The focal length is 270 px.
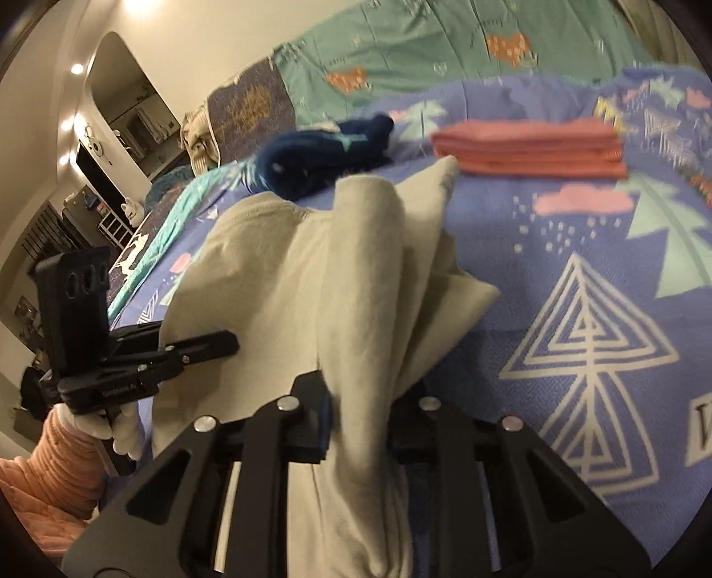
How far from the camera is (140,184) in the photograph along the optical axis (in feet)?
7.42

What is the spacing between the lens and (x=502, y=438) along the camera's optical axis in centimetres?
6.0

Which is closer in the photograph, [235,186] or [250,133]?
[235,186]

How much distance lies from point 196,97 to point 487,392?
1.94 m

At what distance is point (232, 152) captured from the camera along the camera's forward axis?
3.815 feet

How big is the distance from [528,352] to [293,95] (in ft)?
3.92

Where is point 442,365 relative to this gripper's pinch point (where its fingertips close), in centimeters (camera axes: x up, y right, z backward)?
(-0.7, 4.4, -0.5)

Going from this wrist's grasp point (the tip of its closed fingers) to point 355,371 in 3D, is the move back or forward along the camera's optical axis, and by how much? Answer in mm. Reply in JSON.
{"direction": "back", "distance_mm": 50}

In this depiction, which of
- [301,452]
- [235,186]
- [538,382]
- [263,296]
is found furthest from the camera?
[235,186]

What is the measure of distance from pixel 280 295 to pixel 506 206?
18.2cm

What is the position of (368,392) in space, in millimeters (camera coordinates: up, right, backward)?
(-33, 4, -76)

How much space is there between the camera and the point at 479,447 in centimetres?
6.4

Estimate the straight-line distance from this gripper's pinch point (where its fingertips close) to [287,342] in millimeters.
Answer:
57

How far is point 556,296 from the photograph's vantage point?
0.12 m

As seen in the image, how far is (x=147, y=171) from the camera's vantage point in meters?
2.53

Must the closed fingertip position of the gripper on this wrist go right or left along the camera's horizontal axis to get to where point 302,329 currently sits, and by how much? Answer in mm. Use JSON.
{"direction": "left", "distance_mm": 34}

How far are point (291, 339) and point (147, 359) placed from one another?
98 millimetres

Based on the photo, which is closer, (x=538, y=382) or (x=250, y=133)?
(x=538, y=382)

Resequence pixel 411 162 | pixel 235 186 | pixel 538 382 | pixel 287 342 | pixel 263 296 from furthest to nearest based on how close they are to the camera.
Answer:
1. pixel 235 186
2. pixel 411 162
3. pixel 263 296
4. pixel 287 342
5. pixel 538 382

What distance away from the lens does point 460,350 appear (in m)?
0.13

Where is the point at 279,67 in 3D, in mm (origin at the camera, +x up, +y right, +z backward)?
(932, -334, -884)

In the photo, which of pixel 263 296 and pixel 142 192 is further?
pixel 142 192

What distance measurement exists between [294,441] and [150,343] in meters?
0.19

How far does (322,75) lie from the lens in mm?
828

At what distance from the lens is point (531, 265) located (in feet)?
0.47

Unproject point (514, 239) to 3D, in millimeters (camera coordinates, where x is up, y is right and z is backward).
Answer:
(28, 106, -161)

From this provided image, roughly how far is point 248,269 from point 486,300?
0.522ft
